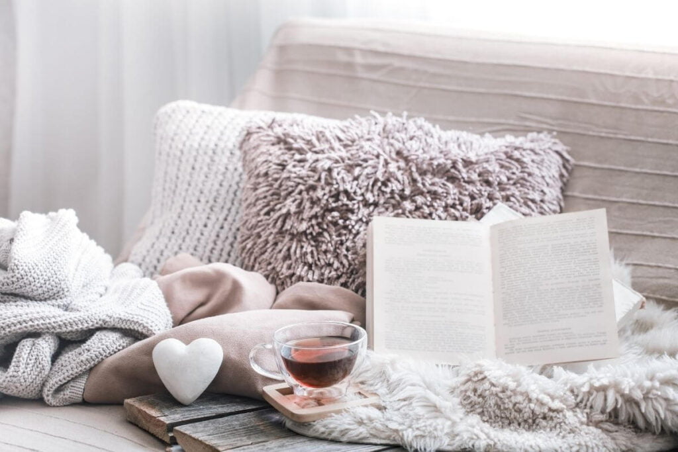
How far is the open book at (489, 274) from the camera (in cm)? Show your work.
Opposite edges: (366, 298), (643, 298)
Actual size ≈ 32.9 cm
Size in pixels = 643 − 366 = 277 px
Focal length ≈ 1420 px
Depth = focal length × actual size ÷ size in pixels = 1420 × 32.9 ÷ 277 = 168.7 cm
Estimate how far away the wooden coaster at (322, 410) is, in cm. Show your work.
Opposite edges: (262, 394), (380, 403)
Actual size ≈ 12.6 cm
Size in pixels = √((380 − 262)² + (403 − 394)²) = 118 px
Depth = focal length × actual size ÷ size in pixels = 1420 × 12.6 ÷ 118 = 151.6 cm
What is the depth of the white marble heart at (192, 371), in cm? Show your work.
Opposite edges: (151, 357), (223, 357)
Actual size ≈ 8.0 cm
Size in pixels = 223 − 151 = 72 px
Depth = focal length × actual size ÷ size in pixels = 1420 × 8.0 ÷ 72 = 157.8 cm
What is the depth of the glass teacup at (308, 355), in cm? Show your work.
Opposite edges: (248, 357), (364, 357)
Actual size ≈ 12.5 cm
Size in pixels = 364 − 248 = 116 px
Depth = focal length × actual size ÷ size in pixels = 1420 × 12.5 ÷ 116 = 153.0 cm
